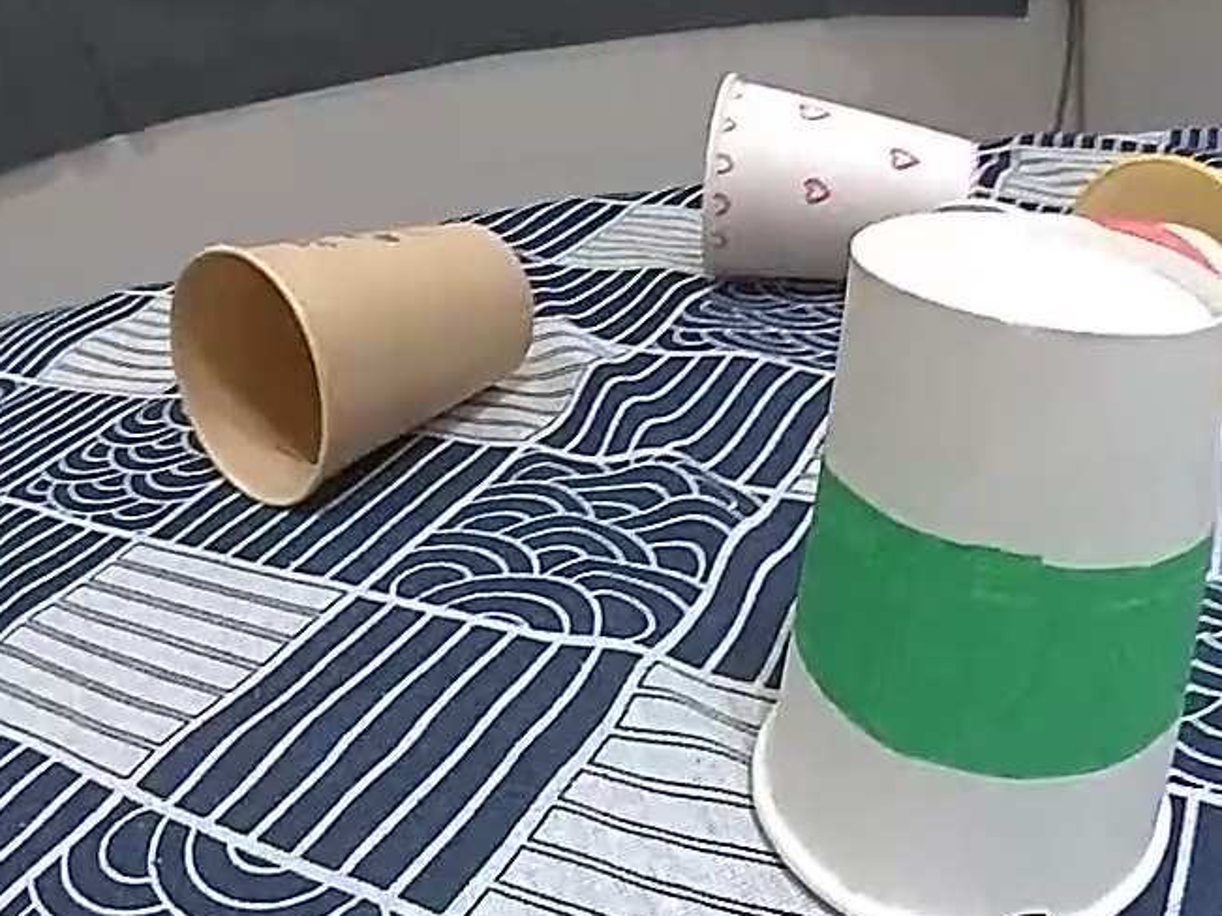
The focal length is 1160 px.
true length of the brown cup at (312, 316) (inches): 3.9
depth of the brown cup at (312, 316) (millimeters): 266
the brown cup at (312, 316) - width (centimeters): 5.6
